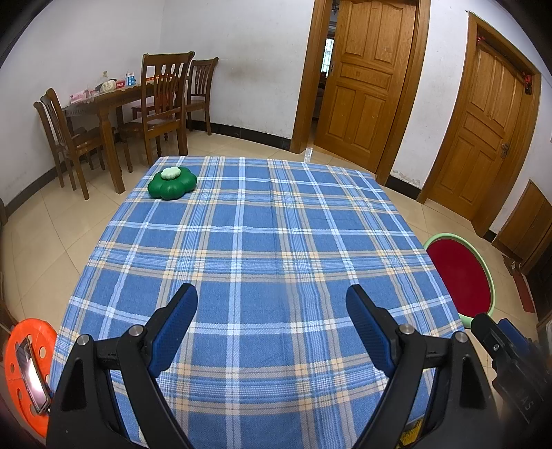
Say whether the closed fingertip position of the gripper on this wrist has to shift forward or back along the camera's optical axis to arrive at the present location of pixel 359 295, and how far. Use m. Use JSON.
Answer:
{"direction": "back", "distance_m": 0.035}

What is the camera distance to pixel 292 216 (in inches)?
13.59

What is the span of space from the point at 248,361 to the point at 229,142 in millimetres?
2186

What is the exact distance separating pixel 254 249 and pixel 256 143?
80.19 inches

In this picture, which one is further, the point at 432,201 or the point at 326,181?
the point at 432,201

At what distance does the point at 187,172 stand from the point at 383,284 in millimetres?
383

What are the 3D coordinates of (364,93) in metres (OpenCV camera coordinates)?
(0.864, -1.284, 1.592)

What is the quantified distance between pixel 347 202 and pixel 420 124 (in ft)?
5.222

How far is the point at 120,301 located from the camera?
19.4cm

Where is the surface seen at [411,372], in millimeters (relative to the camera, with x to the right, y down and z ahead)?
(45, 47, 46)

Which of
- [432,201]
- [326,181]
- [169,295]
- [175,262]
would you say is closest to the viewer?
[169,295]

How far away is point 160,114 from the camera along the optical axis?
1.108m

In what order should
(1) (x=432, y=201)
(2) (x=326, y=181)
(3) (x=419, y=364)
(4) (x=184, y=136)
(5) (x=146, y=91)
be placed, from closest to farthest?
(3) (x=419, y=364) < (2) (x=326, y=181) < (5) (x=146, y=91) < (4) (x=184, y=136) < (1) (x=432, y=201)

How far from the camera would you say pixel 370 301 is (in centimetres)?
9.0

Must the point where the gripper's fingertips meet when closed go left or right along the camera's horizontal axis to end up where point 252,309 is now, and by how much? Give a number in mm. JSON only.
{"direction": "left", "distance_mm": 23}

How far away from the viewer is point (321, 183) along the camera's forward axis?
443 mm

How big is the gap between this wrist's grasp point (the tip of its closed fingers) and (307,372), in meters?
0.117

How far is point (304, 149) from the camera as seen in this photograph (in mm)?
2065

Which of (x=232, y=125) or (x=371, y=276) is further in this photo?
(x=232, y=125)

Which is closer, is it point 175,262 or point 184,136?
point 175,262

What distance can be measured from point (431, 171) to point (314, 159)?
113.0cm

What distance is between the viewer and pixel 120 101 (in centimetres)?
88.2

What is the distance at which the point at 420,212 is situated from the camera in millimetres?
1516

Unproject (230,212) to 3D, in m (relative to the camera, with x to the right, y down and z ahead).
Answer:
(-0.069, -0.026, 0.335)

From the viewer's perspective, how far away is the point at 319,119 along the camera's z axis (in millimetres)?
2055

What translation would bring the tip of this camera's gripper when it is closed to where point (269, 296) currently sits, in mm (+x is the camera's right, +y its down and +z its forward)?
(-4, 43, 102)

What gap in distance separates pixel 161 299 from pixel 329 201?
32.8cm
